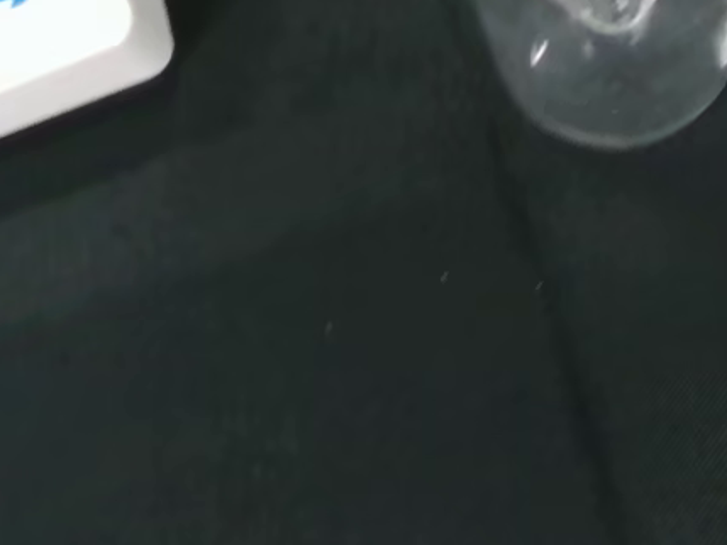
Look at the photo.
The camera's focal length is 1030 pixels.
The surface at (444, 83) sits 22.8cm from the camera.
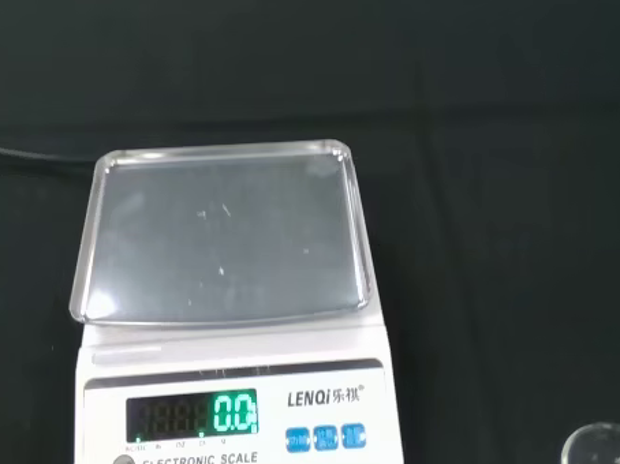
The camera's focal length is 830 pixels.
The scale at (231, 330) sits 50.6cm from the camera.
